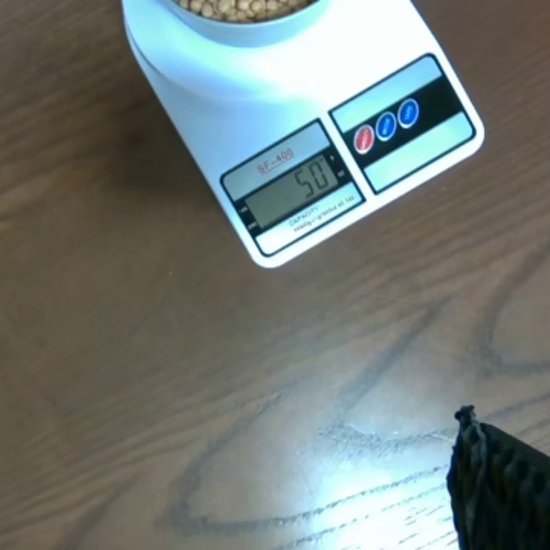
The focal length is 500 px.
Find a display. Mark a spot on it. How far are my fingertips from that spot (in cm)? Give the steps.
Where the fingertips would meet: at (216, 452), depth ≈ 9.5 cm
Display: at (307, 181), depth ≈ 28.4 cm
Forward = object depth - fingertip depth = 28.4 - 9.5 = 18.9 cm
Right of the fingertips ≈ 5.0 cm
Down from the fingertips ≈ -8.8 cm
Total distance = sqrt(forward^2 + right^2 + down^2) = sqrt(18.9^2 + 5.0^2 + (-8.8)^2) = 21.4 cm
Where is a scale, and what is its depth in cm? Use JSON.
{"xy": [315, 100], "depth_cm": 28.1}
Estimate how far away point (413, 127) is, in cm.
28.0
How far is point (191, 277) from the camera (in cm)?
30.7
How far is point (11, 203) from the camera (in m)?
0.32
